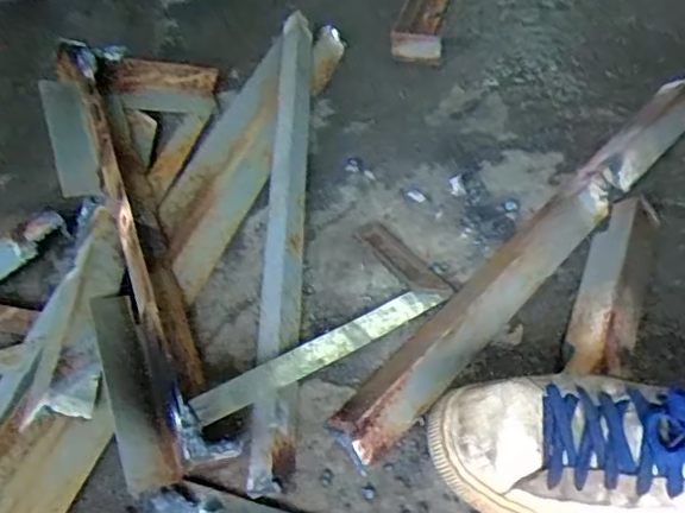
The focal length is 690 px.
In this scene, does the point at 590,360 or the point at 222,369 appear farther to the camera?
the point at 222,369

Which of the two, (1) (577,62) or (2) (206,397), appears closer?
(2) (206,397)

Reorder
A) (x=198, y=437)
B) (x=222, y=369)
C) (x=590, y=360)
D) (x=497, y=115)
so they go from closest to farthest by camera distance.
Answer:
1. (x=198, y=437)
2. (x=590, y=360)
3. (x=222, y=369)
4. (x=497, y=115)

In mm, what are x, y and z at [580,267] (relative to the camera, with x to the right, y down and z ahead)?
(219, 10, 634)

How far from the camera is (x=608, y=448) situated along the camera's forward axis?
1.374ft

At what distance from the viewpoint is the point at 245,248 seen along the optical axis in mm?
680

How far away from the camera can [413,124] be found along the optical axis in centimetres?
77.5

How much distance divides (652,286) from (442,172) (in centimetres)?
23.8

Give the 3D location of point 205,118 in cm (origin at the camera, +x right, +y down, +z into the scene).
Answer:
(-16.1, -16.2, 80.8)

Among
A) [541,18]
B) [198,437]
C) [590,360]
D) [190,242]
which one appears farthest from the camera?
[541,18]

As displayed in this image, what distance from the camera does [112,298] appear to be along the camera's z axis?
594 millimetres

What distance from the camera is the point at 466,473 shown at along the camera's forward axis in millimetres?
418

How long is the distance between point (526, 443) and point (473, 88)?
49.9 cm

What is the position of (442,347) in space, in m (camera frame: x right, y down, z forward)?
(0.083, 0.075, 0.566)

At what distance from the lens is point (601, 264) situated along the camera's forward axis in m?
0.635

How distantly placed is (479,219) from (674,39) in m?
0.380

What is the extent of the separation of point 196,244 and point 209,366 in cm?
13.0

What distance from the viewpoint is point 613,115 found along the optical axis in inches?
29.95

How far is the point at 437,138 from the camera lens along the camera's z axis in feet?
2.502

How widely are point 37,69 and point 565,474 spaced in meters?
0.836

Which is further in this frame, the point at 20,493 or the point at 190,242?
the point at 190,242

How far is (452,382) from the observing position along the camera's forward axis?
0.562 m

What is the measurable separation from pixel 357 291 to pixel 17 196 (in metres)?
0.428
